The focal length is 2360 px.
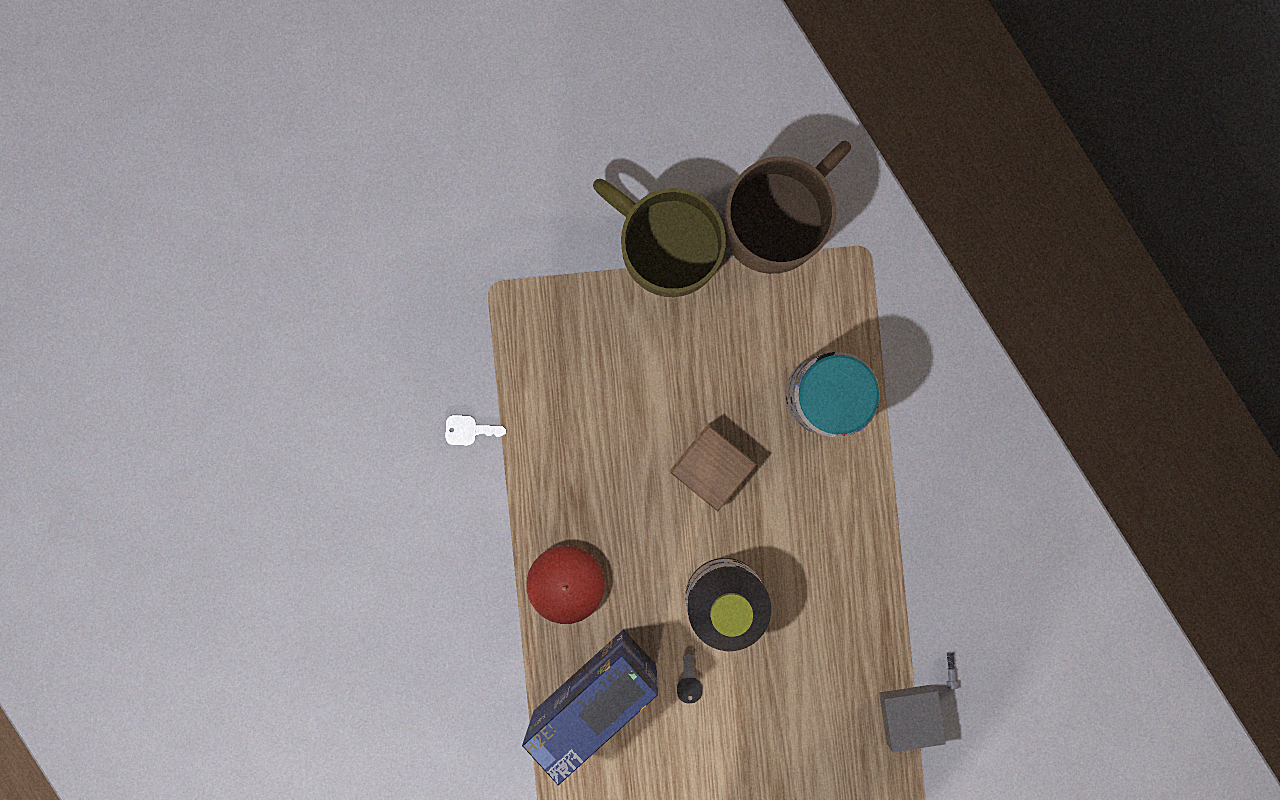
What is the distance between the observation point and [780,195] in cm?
181.9

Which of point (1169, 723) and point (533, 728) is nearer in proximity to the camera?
point (533, 728)

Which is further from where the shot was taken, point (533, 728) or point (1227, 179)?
point (1227, 179)

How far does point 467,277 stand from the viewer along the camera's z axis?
1823 millimetres

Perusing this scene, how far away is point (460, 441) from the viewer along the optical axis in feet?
5.973

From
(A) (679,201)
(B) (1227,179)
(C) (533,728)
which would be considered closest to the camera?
(C) (533,728)

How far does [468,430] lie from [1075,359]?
0.861 m

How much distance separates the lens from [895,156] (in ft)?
8.033

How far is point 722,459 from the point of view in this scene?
5.830 feet

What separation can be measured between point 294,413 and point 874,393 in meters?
0.456

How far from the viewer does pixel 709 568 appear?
69.14 inches

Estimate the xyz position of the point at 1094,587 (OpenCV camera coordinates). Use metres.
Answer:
(0.352, 0.145, 1.824)

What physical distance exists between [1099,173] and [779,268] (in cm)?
80.3

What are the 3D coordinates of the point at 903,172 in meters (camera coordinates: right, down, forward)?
(0.274, -0.236, 2.448)

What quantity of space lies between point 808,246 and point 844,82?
2.195ft

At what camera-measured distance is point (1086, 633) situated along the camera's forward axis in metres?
1.824

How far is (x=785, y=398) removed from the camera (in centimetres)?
182.3
